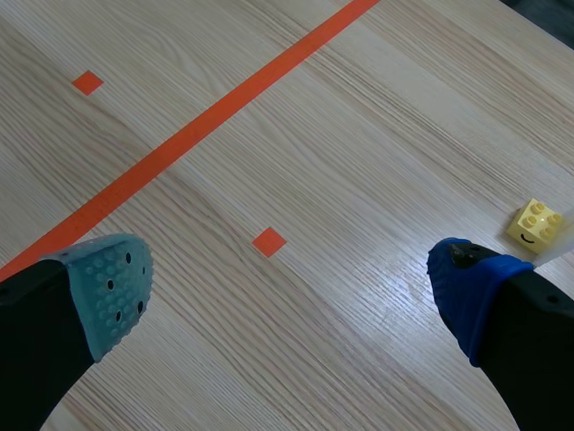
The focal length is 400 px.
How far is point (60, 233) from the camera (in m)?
0.296
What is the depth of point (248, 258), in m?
0.311
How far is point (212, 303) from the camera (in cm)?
29.5
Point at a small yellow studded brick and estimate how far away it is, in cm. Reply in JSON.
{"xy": [534, 226], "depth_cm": 34.0}
